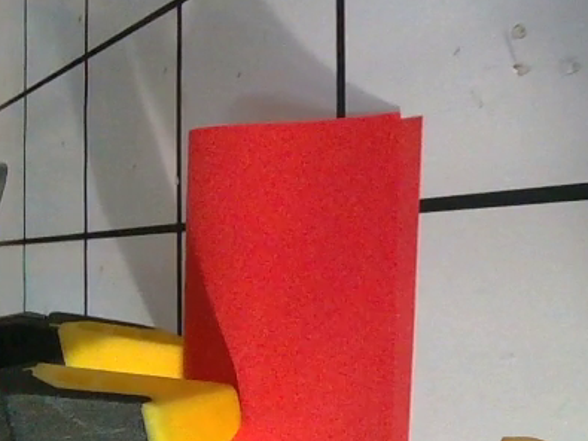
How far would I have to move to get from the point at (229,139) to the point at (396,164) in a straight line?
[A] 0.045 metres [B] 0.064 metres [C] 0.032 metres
[B] 0.064 metres
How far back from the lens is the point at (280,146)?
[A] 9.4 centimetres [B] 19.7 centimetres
[B] 19.7 centimetres
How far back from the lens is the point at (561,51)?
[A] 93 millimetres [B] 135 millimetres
[B] 135 millimetres
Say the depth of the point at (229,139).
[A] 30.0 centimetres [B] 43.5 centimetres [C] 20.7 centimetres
[C] 20.7 centimetres
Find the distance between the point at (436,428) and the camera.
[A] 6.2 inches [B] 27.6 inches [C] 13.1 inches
[A] 6.2 inches
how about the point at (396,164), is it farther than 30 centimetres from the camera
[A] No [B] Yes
[A] No
